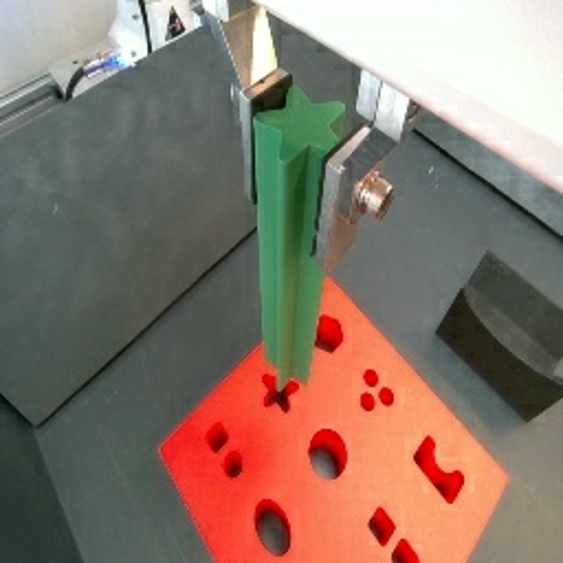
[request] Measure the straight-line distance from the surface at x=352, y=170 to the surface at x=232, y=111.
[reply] Looks like 38.1 centimeters.
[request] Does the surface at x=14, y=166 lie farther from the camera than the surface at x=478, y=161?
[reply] No
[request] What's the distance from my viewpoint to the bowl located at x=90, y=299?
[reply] I can't answer that: there isn't a bowl in the photo.
